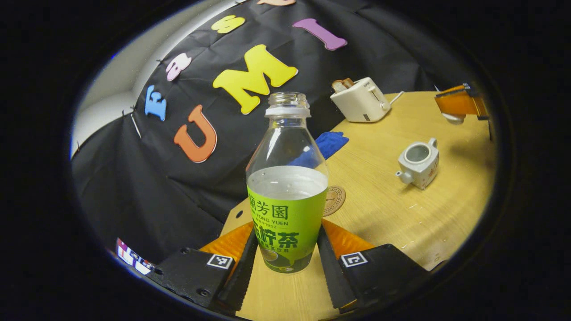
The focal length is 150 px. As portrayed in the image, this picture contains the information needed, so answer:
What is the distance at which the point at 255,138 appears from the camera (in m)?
0.610

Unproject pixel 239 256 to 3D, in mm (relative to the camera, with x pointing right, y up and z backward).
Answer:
(-32, -75, -74)

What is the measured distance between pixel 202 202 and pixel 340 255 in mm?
891

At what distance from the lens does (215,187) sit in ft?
2.341

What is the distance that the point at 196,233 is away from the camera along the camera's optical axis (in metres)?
0.593

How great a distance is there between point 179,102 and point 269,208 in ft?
2.898

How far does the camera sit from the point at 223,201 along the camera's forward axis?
76.0cm

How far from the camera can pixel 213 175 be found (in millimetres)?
683

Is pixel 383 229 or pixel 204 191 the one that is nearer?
pixel 383 229

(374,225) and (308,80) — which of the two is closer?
(374,225)

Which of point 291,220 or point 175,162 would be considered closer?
point 291,220

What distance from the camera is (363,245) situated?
0.077m

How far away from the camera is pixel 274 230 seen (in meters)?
0.091

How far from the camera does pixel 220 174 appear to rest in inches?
26.86

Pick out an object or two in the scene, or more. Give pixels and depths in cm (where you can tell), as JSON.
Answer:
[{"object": "flat coaster", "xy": [333, 200], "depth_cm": 29.0}, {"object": "lidless teapot", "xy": [418, 162]}]

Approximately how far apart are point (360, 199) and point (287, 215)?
222 millimetres

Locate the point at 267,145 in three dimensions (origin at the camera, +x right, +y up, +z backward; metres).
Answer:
(-0.012, 0.013, -0.094)

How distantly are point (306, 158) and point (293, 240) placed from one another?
0.071m
